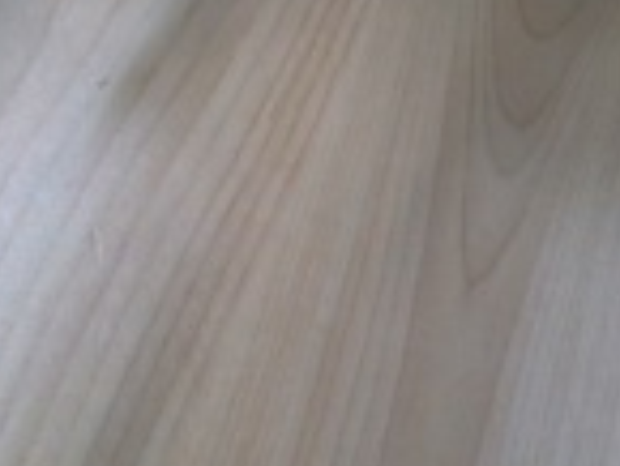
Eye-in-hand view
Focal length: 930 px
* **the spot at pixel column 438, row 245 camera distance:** 0.214 metres
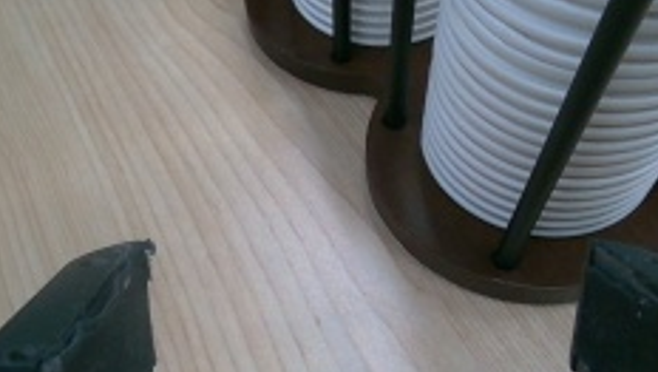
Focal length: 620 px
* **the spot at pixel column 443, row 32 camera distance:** 0.174 metres
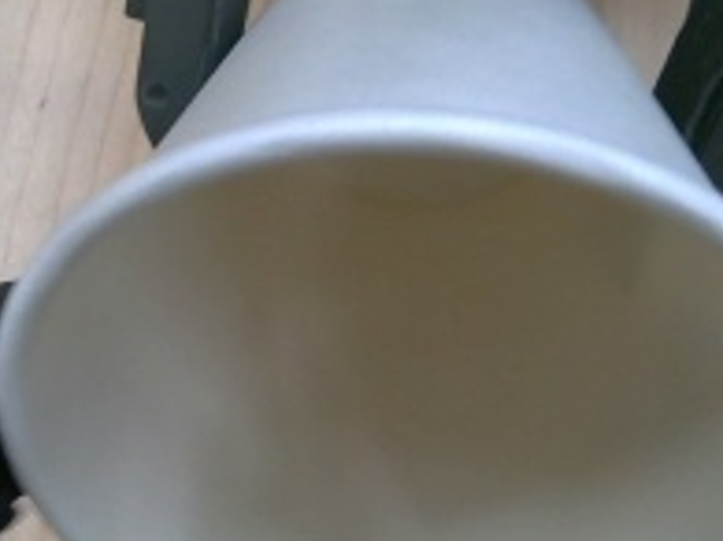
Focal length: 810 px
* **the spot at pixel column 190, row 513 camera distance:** 0.089 metres
